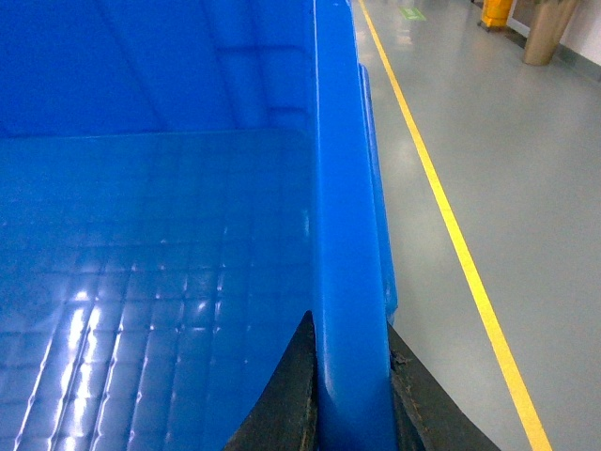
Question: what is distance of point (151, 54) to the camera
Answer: 24.4 centimeters.

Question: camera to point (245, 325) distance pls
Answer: 24.3 centimeters.

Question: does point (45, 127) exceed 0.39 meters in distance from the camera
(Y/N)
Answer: N.

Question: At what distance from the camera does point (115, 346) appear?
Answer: 24.2 centimeters.

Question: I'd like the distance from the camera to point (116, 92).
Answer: 27.2 centimeters.

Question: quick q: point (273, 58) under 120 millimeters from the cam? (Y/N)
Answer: N.

